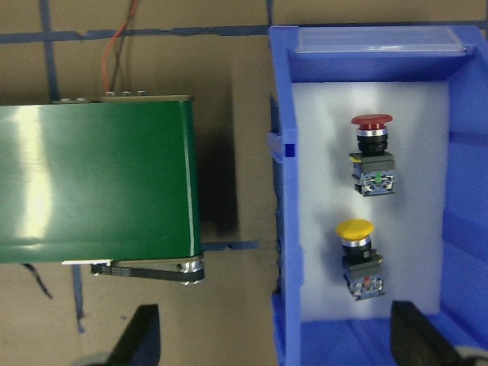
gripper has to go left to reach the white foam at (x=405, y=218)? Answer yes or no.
no
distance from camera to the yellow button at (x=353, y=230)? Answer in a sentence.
The yellow button at (x=353, y=230) appears at a camera distance of 15.0 in.
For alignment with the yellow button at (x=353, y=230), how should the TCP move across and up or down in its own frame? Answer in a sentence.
Aligning the claw with the yellow button at (x=353, y=230) in the gripper's frame takes 3.8 in to the right and 0.9 in down.
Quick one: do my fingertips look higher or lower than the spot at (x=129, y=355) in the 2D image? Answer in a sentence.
The fingertips are higher in the 2D image.
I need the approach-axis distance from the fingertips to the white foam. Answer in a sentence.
In the gripper's forward direction, the gap from the tips to the white foam measures 9.8 in.
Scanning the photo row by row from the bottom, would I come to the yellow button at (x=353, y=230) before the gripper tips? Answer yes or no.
No.
